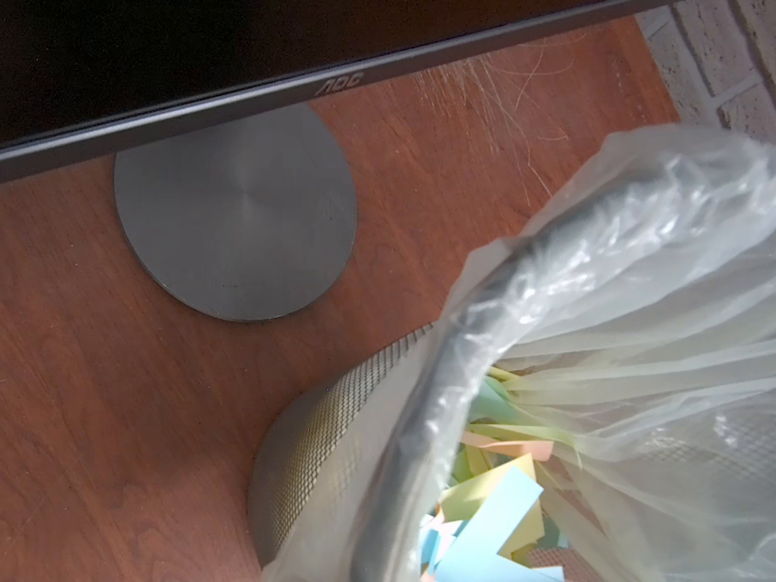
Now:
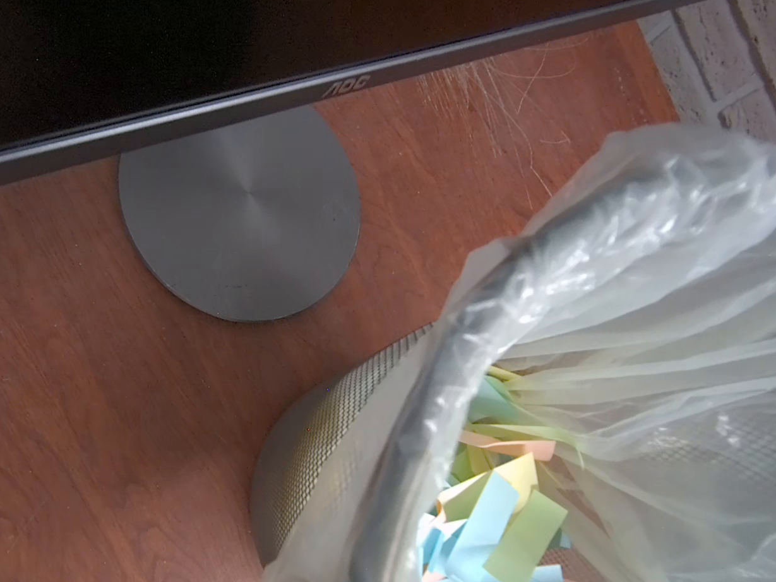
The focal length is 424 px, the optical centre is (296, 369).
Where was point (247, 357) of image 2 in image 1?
[245, 357]
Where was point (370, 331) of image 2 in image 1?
[368, 329]
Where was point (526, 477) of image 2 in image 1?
[525, 477]
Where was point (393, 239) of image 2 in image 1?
[390, 237]
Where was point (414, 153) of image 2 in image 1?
[411, 151]
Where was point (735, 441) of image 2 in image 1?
[732, 442]
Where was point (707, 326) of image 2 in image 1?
[704, 323]
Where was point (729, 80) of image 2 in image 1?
[728, 75]
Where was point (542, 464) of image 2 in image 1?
[540, 464]
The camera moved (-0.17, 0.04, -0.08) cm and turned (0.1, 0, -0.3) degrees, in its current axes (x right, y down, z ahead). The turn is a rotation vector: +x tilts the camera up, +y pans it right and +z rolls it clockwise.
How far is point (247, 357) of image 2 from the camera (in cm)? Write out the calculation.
In image 1: (245, 357)
Lens distortion: small
Corrected for the turn = (245, 357) rotated by (-0.1, 0, 0.3) degrees = (245, 357)
Disparity in x = 245 - 247 = -2 px, too small to triangulate
Estimated depth ≈ 33.1 cm
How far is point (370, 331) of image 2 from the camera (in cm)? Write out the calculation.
In image 1: (368, 329)
Lens distortion: small
Corrected for the turn = (368, 329) rotated by (-0.1, 0, 0.3) degrees = (368, 330)
Disparity in x = 368 - 370 = -2 px, too small to triangulate
Estimated depth ≈ 36.4 cm
